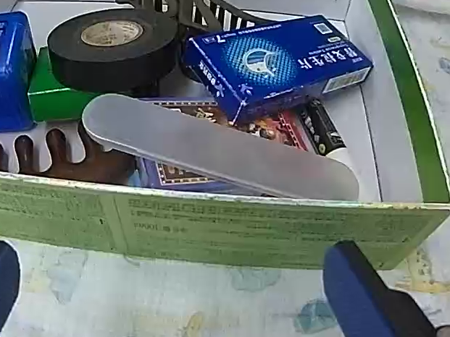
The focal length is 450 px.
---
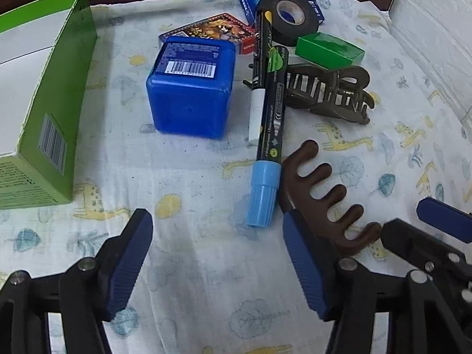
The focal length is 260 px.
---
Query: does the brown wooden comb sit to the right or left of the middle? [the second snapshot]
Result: right
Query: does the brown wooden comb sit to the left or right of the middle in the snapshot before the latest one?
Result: left
